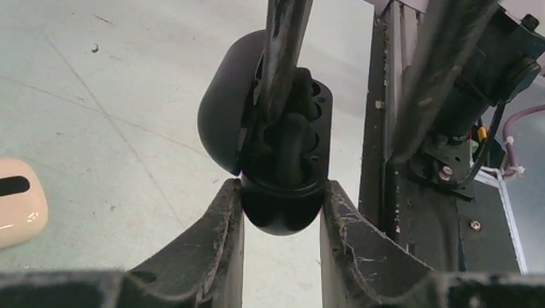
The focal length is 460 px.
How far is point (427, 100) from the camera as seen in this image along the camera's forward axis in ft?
0.363

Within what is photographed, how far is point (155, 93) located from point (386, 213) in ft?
0.712

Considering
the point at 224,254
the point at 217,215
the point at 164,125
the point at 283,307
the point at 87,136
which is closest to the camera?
the point at 224,254

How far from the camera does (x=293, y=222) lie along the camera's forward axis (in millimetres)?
124

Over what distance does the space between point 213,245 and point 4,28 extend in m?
0.360

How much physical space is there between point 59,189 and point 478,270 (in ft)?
1.033

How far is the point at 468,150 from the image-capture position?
0.465 metres

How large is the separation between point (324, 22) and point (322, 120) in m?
0.470

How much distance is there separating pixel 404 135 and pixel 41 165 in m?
0.255

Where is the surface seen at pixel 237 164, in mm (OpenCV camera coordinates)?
(-9, 3, 120)

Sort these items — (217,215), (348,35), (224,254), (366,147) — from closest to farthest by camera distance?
(224,254) < (217,215) < (366,147) < (348,35)

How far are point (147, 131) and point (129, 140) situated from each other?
0.016 metres

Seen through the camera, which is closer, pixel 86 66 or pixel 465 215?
pixel 86 66

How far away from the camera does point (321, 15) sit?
589 mm

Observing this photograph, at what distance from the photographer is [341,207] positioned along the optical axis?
0.115 m

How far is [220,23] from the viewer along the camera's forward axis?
487 millimetres

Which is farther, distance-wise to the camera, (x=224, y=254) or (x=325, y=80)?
(x=325, y=80)

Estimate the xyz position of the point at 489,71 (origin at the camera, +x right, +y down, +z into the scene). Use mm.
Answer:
(192, -72, 392)

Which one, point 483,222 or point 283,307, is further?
point 483,222

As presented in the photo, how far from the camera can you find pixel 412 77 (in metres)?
0.112

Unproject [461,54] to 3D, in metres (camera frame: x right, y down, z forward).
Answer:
(0.044, -0.023, 0.104)

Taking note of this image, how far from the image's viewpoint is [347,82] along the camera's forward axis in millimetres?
499

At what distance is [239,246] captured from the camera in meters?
0.101
